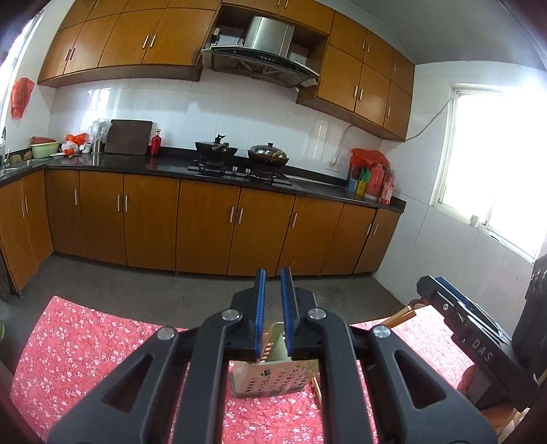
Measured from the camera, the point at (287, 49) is 3.9 ft away.
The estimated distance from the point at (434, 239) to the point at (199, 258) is 6.2 ft.
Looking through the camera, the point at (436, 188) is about 4.7 ft away.
